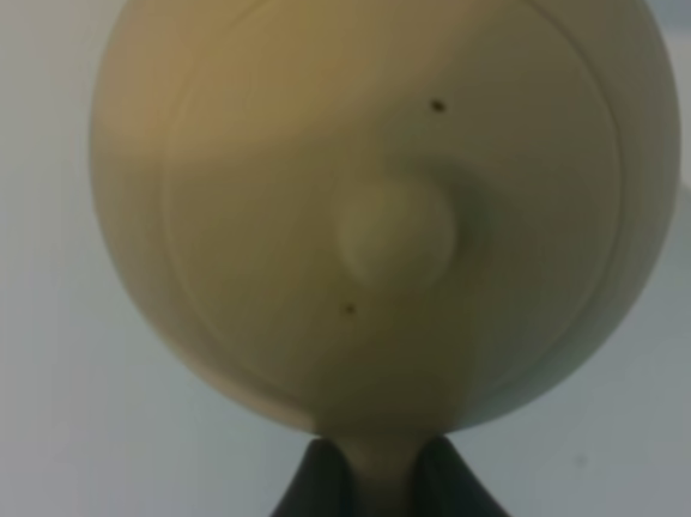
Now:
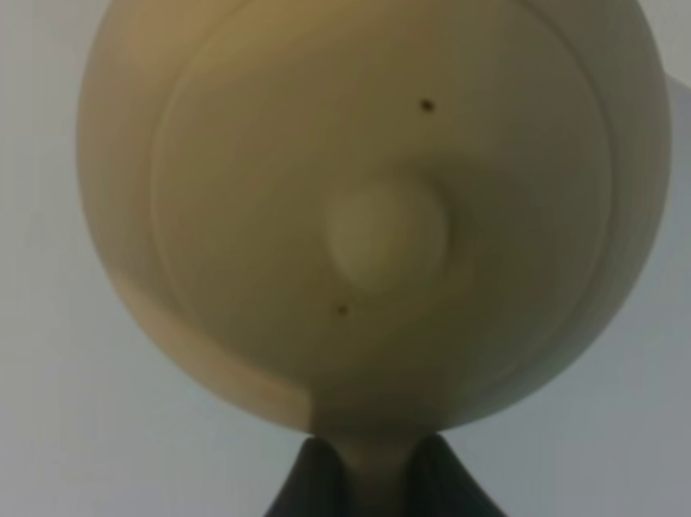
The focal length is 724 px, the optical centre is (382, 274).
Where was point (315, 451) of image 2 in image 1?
on the gripper
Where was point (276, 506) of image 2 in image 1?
on the gripper
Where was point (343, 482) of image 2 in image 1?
on the gripper
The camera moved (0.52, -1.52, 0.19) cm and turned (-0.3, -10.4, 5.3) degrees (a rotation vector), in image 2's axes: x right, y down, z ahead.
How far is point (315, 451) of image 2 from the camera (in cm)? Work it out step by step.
Same point in image 1: it moves with the camera, so can't triangulate
Depth ≈ 11.0 cm
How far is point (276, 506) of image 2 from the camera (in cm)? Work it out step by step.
Same point in image 1: it moves with the camera, so can't triangulate
Depth ≈ 9.5 cm
